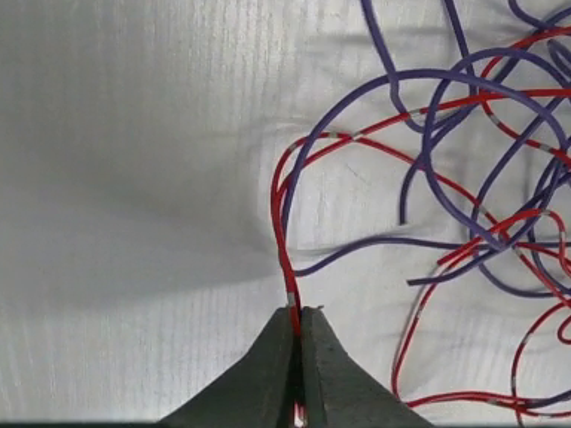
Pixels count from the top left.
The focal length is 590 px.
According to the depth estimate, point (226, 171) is 14.9 cm from the camera.
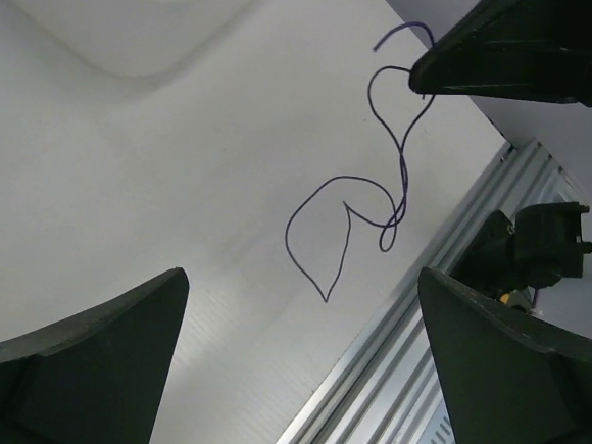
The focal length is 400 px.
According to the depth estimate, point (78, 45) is 41.4 cm from the camera.
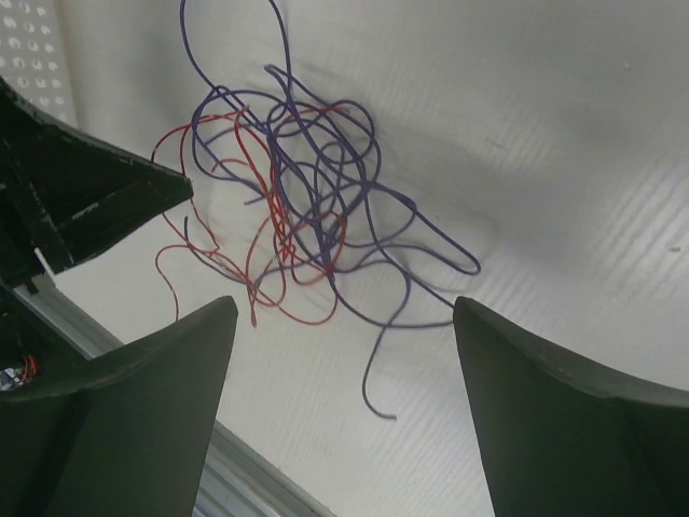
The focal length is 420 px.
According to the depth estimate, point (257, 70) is 24.1 cm from the camera.
